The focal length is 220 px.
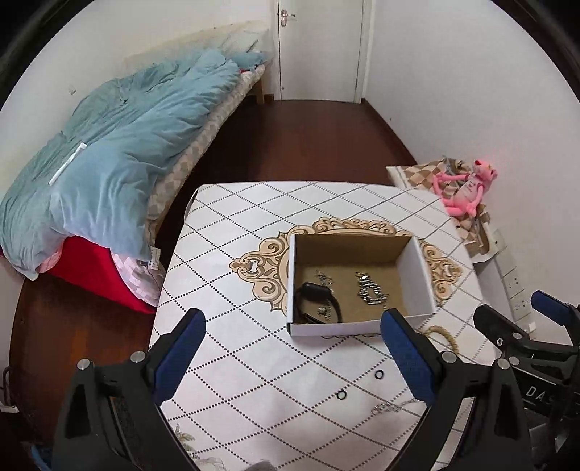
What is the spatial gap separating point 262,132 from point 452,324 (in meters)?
1.642

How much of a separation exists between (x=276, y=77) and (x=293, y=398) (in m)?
2.435

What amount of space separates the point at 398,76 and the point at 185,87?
1.436 metres

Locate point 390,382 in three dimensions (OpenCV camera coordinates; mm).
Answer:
(132, 182, 235)

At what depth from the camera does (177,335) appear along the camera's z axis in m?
0.083

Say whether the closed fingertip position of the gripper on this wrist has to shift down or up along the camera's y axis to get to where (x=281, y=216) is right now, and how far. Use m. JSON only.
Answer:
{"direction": "up", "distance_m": 0.089}

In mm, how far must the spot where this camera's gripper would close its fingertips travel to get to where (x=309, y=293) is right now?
163

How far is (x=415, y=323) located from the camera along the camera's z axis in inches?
9.64

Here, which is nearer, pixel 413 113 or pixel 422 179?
pixel 422 179

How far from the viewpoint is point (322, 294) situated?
0.288m

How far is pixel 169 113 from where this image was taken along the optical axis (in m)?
0.499

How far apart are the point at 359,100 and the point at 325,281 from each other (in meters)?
2.396

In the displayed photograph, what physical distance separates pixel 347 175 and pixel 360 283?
1.014 meters

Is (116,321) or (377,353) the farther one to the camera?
(116,321)

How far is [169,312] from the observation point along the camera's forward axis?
11.51 inches

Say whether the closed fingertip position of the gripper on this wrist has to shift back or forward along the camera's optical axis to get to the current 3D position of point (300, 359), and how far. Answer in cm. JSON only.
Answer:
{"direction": "forward", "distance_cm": 13.0}

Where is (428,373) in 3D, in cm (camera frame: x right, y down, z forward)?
(5.0, 4.7, 6.0)

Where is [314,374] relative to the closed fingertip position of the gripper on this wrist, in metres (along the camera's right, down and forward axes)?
(0.029, 0.128, 0.118)

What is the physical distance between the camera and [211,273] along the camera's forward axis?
334 mm

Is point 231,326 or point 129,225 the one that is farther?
point 129,225

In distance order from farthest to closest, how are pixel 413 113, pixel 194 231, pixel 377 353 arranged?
pixel 413 113
pixel 194 231
pixel 377 353

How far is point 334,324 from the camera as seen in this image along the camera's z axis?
0.219 metres

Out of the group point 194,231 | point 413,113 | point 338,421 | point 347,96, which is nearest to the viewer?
point 338,421

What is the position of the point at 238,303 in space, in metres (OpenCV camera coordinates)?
(-0.076, 0.082, 0.306)

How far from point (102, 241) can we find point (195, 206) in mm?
213

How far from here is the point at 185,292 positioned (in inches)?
12.33

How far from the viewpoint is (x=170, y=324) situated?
11.07 inches
